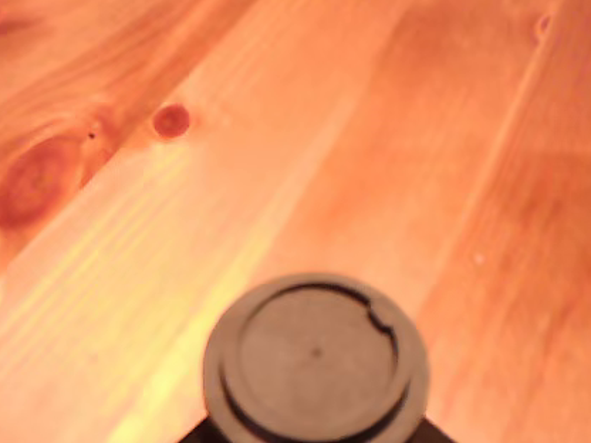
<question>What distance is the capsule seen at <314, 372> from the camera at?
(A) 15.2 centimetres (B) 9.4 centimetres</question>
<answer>B</answer>
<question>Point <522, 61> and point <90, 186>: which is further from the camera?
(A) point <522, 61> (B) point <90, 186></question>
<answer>A</answer>
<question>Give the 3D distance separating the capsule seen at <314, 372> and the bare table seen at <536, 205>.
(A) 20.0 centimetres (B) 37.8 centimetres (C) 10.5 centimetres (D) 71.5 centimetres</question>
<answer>C</answer>
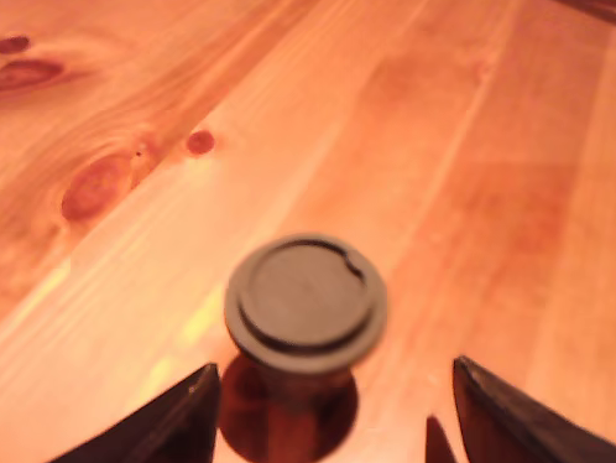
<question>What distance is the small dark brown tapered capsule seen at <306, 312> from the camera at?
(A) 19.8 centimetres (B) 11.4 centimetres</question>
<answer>B</answer>
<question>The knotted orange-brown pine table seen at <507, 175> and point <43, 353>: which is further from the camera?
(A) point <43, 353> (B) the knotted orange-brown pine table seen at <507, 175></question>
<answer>B</answer>
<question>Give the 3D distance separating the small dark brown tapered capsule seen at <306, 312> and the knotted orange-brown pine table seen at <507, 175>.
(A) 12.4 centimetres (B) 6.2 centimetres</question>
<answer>A</answer>
